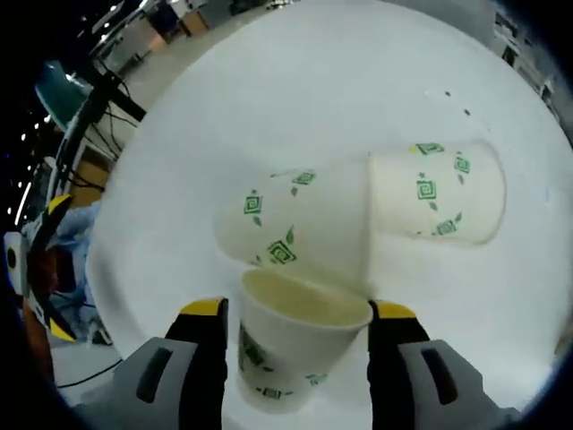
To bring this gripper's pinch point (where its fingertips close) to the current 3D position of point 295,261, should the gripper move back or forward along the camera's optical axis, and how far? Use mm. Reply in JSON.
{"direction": "back", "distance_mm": 44}

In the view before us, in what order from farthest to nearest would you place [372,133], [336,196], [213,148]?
[213,148] > [372,133] > [336,196]

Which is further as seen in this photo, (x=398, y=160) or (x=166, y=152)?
(x=166, y=152)

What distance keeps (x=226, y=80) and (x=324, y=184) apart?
0.26 m

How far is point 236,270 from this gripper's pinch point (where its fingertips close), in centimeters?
6.3

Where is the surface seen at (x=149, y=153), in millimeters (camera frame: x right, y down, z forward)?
(-225, -98, 214)

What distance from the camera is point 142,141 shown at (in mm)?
231

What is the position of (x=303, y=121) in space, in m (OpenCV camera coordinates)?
(0.008, -0.092, 0.165)

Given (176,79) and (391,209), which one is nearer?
(391,209)

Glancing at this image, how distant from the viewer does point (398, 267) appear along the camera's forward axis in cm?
12.1

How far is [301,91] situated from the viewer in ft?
0.58

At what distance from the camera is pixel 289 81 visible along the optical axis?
18.4cm

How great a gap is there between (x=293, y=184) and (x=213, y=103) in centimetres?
20.9

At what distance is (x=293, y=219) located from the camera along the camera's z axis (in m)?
0.08

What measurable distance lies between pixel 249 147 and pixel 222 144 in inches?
1.37

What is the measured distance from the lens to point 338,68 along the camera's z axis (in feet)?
0.58

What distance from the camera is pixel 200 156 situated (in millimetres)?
183

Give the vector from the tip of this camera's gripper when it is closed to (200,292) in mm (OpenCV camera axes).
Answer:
(-98, 13, 20)

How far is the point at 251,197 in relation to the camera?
0.307 ft

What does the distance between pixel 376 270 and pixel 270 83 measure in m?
0.23

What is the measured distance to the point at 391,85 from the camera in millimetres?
158

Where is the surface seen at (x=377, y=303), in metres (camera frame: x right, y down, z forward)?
(0.052, 0.054, 0.104)

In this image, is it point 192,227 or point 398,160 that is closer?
point 398,160

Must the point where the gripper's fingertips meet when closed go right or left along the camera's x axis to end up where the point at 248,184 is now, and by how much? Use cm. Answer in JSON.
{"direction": "left", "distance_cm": 5.3}

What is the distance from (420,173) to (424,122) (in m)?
0.12

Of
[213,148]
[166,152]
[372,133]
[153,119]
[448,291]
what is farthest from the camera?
[153,119]

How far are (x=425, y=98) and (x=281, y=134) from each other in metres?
0.17
